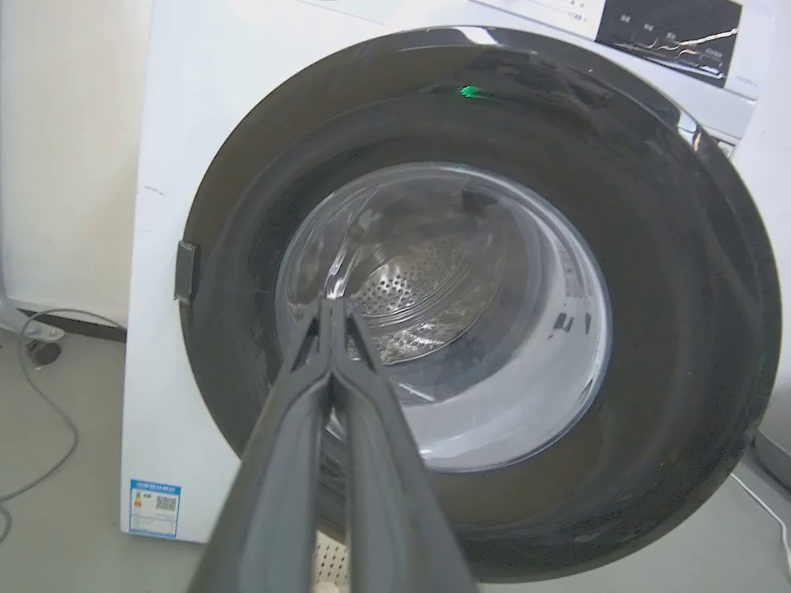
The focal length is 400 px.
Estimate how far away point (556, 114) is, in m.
0.275
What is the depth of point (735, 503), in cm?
98.6
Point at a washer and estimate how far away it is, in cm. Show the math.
Position in the image: (584, 212)
Endpoints: (131, 290), (778, 290)
Apparent size = 778 - 131 = 647 px
True size ≈ 54.2 cm
Depth = focal length · true size / apparent size = 400 · 54.2 / 647 = 33.5 cm
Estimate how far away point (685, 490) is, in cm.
29.6
